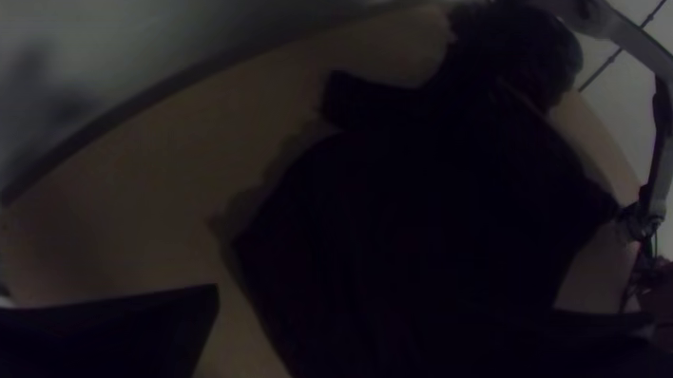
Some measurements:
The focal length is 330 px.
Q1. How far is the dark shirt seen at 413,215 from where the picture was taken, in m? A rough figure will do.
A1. It's 0.39 meters away.

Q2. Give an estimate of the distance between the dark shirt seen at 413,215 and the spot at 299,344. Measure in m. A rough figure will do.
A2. About 0.20 meters, straight-line.

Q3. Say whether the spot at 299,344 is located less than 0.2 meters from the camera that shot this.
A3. no

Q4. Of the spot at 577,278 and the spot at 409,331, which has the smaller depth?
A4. The nearer one is the spot at 409,331.

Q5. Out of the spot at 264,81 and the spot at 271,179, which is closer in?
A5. That would be the spot at 271,179.

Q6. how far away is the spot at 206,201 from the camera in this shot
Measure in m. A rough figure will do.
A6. Maybe 0.36 meters.

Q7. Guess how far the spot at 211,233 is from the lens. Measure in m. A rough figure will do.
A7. Around 0.35 meters.

